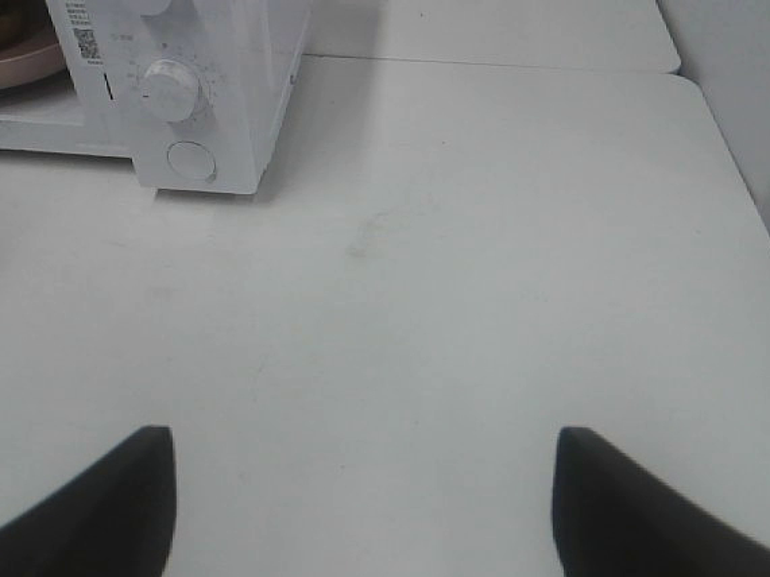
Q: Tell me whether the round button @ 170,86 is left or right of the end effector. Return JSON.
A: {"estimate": "left"}
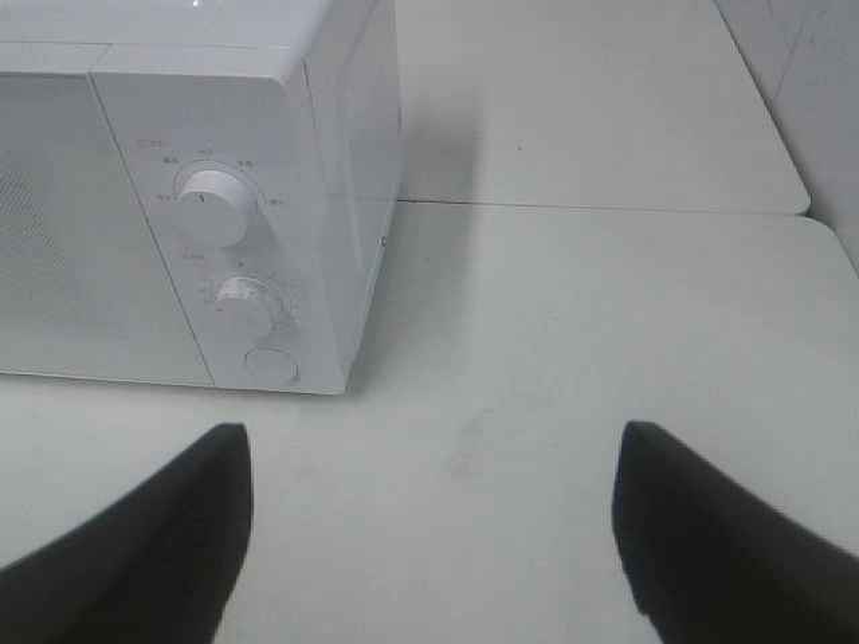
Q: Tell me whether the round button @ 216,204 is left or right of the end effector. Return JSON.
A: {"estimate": "left"}
